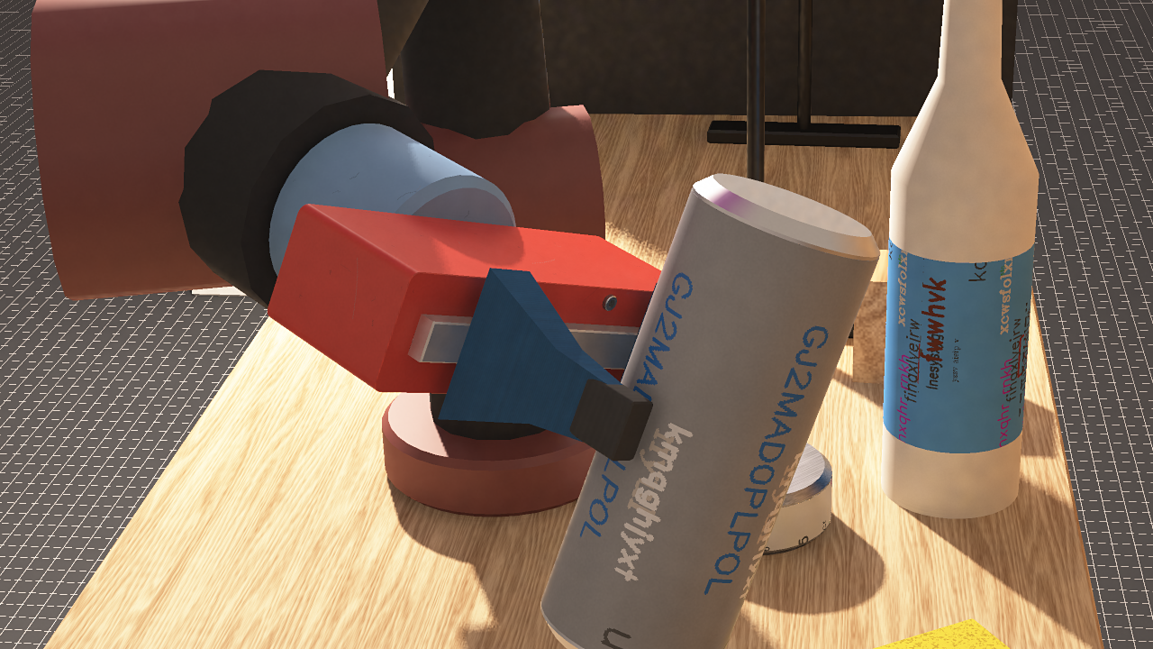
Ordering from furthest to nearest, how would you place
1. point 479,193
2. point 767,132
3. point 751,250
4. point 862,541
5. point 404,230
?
point 767,132, point 862,541, point 479,193, point 404,230, point 751,250

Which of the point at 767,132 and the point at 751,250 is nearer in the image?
the point at 751,250

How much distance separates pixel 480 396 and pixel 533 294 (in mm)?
31

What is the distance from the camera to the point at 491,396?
54.1cm

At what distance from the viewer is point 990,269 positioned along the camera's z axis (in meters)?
1.02

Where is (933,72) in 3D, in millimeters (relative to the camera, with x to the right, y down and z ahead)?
(307, -216, 1703)

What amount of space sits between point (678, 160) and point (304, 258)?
1.10 meters

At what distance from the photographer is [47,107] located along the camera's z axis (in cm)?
63.1

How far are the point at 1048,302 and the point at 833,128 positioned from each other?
129.8 cm

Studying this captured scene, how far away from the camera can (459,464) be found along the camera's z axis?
1.09m

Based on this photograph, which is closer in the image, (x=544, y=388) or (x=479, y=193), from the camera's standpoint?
(x=544, y=388)

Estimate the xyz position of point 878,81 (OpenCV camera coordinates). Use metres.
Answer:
(0.261, -0.210, 1.712)

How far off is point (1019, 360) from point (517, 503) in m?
0.28

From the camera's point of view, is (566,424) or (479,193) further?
(479,193)

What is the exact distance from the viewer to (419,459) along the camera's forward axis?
3.597 feet

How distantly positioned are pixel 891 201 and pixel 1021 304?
0.09 metres

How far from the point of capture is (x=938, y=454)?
1066 mm

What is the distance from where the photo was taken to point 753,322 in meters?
0.51

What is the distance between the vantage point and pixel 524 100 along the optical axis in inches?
42.00

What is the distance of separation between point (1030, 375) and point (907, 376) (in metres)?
0.21

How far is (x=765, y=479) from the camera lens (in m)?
0.53

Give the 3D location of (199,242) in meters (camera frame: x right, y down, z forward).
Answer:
(-0.122, -0.026, 0.644)

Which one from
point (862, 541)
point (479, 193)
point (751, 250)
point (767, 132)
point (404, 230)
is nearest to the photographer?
point (751, 250)
